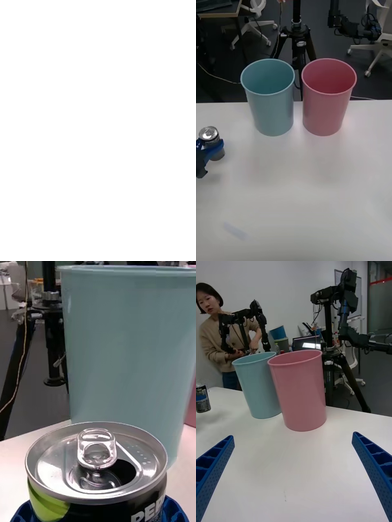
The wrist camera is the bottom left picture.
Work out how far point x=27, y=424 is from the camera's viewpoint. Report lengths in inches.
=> 78.9 inches
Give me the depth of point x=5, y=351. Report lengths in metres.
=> 3.530 metres
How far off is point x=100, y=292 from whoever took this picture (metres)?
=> 0.216 metres
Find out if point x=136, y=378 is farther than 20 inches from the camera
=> no
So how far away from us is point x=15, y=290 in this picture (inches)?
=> 198.0 inches
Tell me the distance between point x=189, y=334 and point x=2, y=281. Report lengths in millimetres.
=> 6324 millimetres
